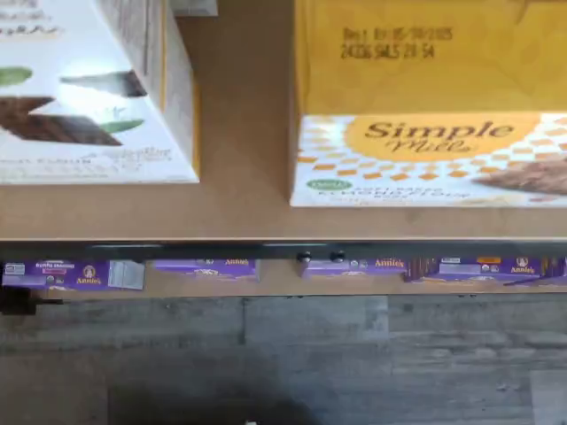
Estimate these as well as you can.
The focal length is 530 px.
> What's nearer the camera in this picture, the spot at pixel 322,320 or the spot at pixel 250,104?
the spot at pixel 250,104
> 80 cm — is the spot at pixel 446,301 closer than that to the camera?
no
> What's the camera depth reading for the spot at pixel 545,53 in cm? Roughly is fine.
about 15 cm
